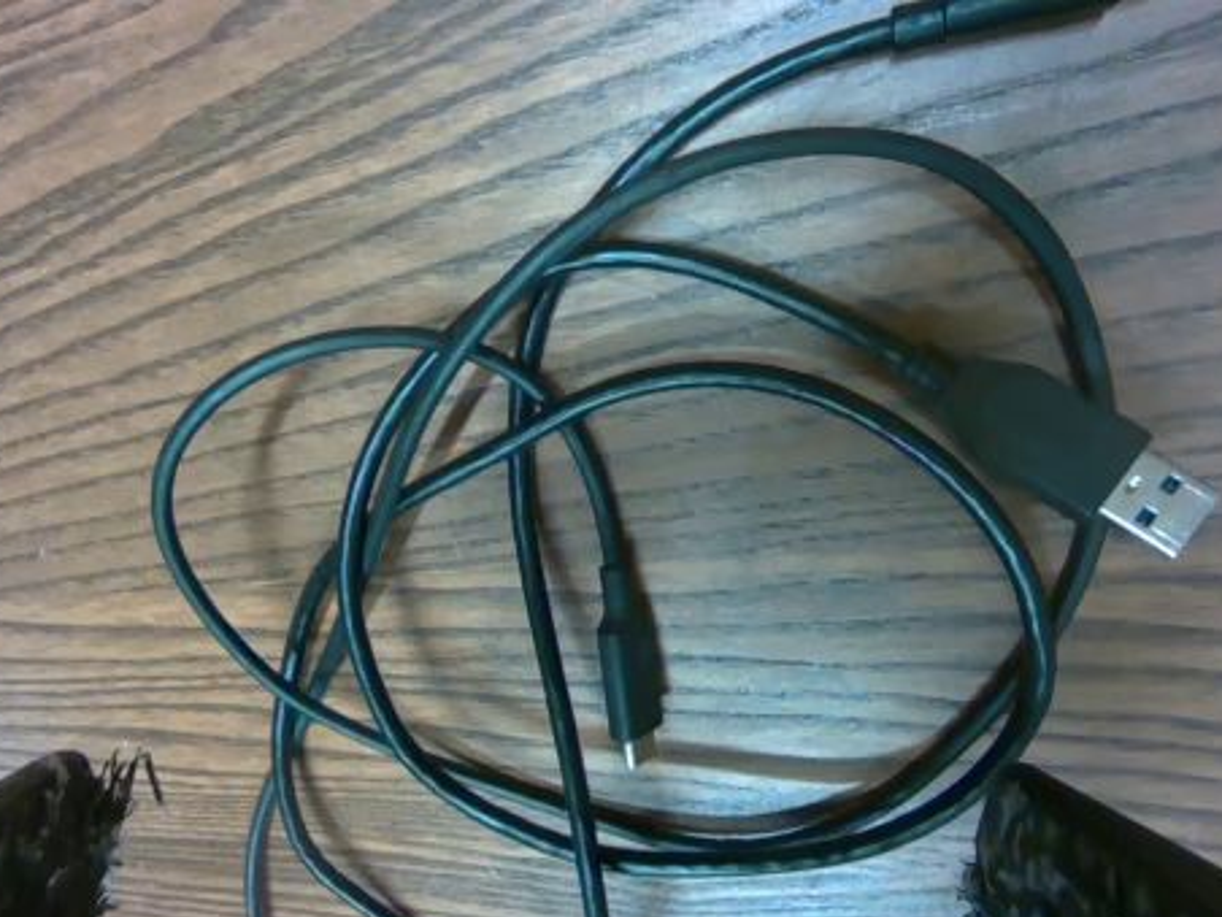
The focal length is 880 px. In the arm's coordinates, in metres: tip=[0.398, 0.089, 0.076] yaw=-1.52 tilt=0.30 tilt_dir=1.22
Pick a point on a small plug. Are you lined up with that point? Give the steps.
Small plug: pixel (628, 639)
Where the gripper would land: (676, 537)
Offset right in the picture ≈ -0.008 m
Offset up in the picture ≈ -0.021 m
Picture right, in the arm's axes = (cos(yaw), sin(yaw)) = (cos(-1.52), sin(-1.52)) = (0.051, -0.999)
Picture up, in the arm's axes = (-sin(yaw), cos(yaw)) = (0.999, 0.051)
Move = offset right · picture right + offset up · picture up = -0.008 · (0.051, -0.999) + (-0.021) · (0.999, 0.051) = (-0.021, 0.007) m
Target = tip + move = (0.398, 0.089) + (-0.021, 0.007) = (0.377, 0.096) m
Distance to move = √((-0.021)² + 0.007²) = 0.022 m
Lined up (within 0.02 m)? 0.022 ≥ 0.02, so no
